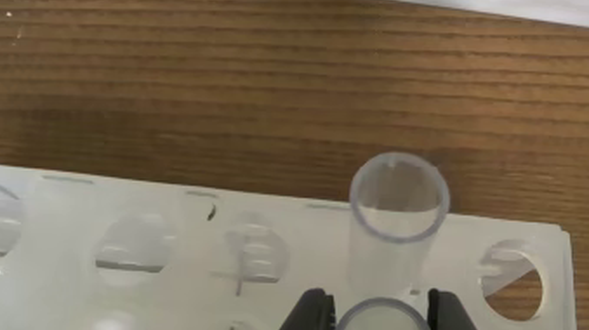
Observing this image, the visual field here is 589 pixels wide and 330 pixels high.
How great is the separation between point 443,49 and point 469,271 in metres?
0.159

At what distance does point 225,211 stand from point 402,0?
18.3 centimetres

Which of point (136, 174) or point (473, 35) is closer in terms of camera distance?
point (136, 174)

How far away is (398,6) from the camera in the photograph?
275 millimetres

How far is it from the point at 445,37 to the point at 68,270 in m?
0.200

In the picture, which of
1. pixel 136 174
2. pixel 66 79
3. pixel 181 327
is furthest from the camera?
pixel 66 79

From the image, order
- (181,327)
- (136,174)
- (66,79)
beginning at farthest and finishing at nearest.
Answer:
(66,79)
(136,174)
(181,327)

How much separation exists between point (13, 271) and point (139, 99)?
0.130 m

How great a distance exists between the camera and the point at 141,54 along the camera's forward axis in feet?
0.863

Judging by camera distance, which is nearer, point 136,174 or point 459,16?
point 136,174

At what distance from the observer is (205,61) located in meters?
0.261

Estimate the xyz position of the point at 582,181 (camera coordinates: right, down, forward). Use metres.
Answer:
(0.128, 0.007, 0.237)

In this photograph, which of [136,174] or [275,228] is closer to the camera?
[275,228]

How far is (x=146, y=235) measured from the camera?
136 mm

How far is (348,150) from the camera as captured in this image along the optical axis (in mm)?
243

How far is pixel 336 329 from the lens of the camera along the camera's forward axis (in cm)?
8.5

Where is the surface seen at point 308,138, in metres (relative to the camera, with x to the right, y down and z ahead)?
(0.007, -0.012, 0.245)

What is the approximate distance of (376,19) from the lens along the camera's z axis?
27.1 cm

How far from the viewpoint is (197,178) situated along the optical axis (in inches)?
9.35

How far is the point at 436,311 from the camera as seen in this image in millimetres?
85

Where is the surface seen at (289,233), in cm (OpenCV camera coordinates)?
(-0.1, 1.6, 13.4)

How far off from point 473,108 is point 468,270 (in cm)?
13.7
